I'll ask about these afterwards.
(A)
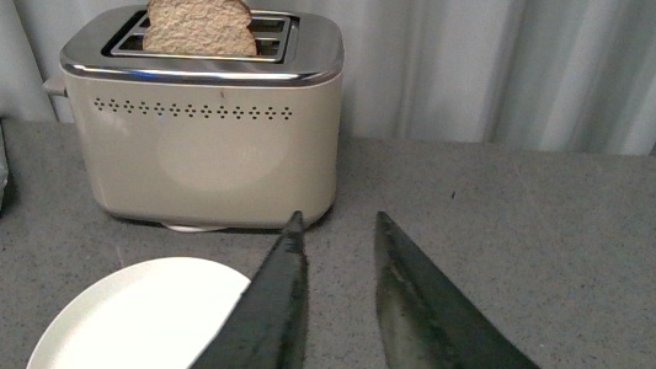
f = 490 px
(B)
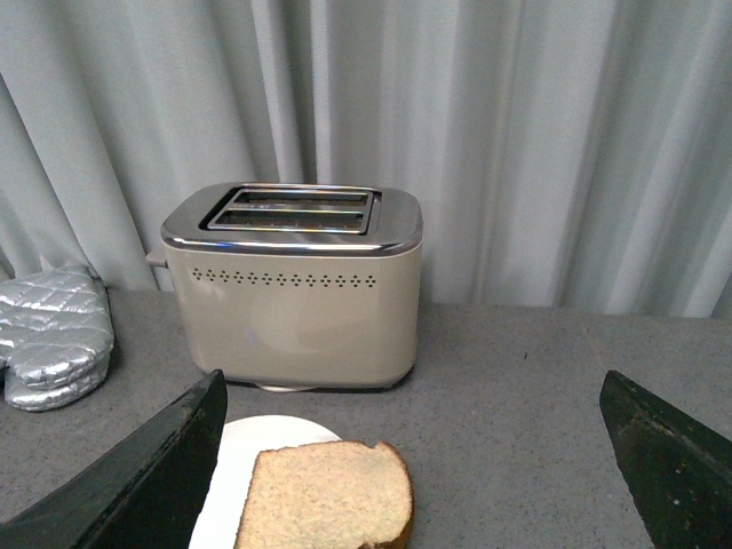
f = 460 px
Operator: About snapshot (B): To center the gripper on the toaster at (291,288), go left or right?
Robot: Left.
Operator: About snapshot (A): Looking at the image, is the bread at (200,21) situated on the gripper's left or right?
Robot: Left.
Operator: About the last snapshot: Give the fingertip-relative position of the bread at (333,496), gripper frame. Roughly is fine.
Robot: Left by 0.03 meters; down by 0.26 meters; forward by 0.15 meters.
